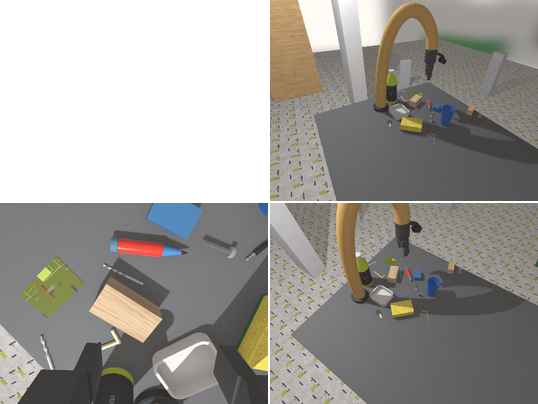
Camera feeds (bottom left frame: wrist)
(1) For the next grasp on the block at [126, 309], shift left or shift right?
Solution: left
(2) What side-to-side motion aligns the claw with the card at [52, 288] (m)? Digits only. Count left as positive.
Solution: 0.140
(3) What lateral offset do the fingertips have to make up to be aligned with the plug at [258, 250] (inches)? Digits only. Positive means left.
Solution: -5.8
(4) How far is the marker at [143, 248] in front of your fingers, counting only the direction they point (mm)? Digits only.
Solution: 176
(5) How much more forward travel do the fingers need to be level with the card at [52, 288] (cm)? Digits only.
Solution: 19.1
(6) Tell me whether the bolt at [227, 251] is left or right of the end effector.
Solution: right
